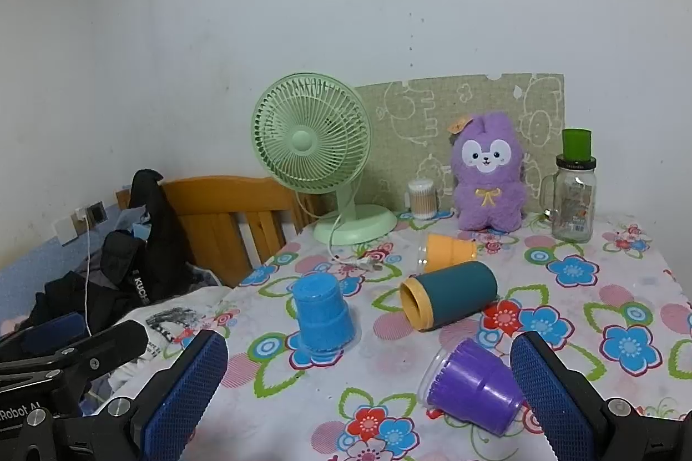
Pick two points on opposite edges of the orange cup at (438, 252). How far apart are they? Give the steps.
True span: about 8.0 cm
Endpoints: (418, 254), (476, 249)
Span in the image = sqrt((476 - 418)^2 + (254 - 249)^2) = 58 px
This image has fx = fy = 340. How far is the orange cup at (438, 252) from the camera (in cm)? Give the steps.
Depth = focal length * true span / span in the image = 340 * 8.0 / 58 = 46.9 cm
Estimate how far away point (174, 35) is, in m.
0.764
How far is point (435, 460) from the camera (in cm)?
23.3
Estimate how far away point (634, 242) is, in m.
0.466
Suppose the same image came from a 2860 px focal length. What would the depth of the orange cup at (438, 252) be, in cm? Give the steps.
Depth = focal length * true span / span in the image = 2860 * 8.0 / 58 = 394.5 cm
